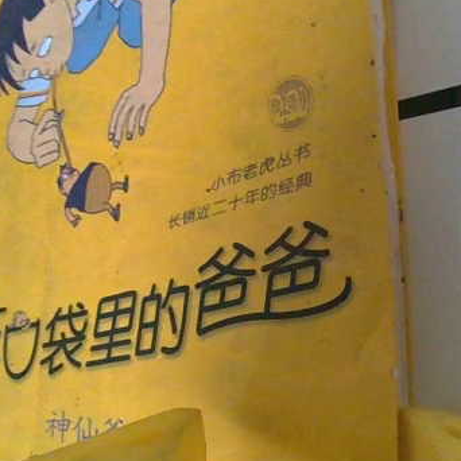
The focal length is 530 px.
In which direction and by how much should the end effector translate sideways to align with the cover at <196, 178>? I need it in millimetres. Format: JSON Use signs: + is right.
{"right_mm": -22}
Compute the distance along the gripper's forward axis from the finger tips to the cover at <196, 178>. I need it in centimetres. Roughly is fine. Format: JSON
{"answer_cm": 3}
